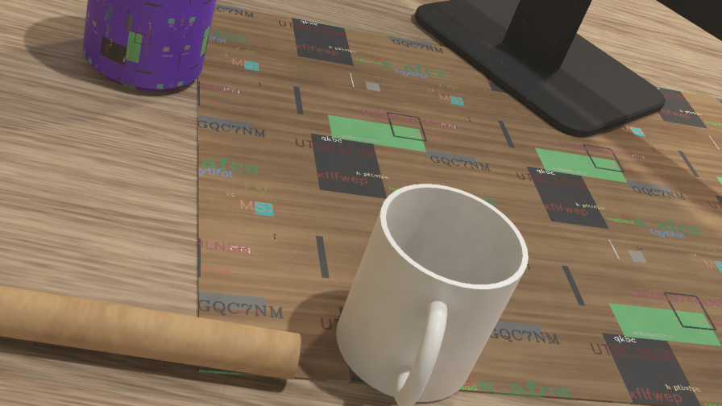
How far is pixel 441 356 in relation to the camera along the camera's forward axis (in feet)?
1.580

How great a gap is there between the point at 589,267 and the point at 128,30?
1.192ft

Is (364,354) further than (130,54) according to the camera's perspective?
No

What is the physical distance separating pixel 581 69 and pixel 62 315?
590 mm

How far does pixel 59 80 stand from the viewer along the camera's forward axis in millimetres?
646

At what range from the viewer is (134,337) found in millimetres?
457

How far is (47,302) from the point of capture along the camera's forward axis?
1.484 feet

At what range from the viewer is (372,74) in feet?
2.550

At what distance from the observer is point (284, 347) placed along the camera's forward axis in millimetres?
475

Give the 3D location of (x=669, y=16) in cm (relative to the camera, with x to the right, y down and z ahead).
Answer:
(37.1, -22.5, 109.5)

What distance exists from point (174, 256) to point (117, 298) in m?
0.050

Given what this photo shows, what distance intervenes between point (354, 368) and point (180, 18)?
279 millimetres

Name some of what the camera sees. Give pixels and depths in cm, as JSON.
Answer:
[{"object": "mug", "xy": [421, 296], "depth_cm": 45.9}]

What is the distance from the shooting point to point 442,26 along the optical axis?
86.6 cm

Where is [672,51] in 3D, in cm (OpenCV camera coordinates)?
(34.7, -16.9, 101.3)

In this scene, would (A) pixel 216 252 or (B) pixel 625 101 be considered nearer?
(A) pixel 216 252

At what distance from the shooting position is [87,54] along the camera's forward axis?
66.0 centimetres

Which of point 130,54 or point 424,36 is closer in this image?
point 130,54
